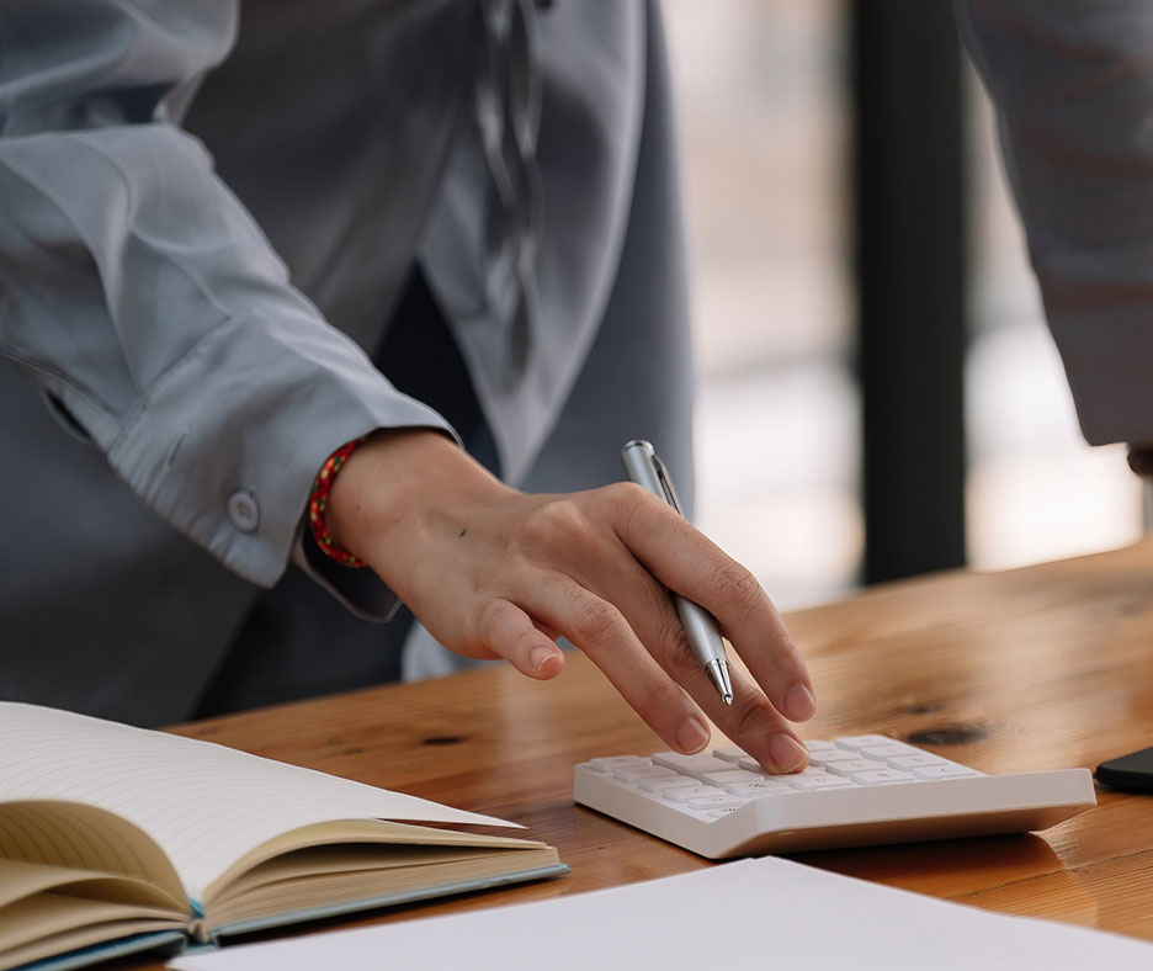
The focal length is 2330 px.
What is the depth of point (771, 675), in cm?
76.0
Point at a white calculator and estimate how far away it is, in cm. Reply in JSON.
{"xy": [822, 797], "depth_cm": 66.4}
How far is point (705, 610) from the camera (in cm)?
77.6
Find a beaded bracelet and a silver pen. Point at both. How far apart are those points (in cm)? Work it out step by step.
Beaded bracelet: at (323, 502), depth ≈ 86.7 cm
Silver pen: at (685, 609), depth ≈ 77.7 cm
Difference across the image ≈ 13.5 cm
Depth difference = 86.7 − 77.7 = 9.0 cm
Straight-line distance = √(difference across the image² + depth difference²) = √(13.5² + 9.0²) = 16.2 cm
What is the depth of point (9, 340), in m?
0.93
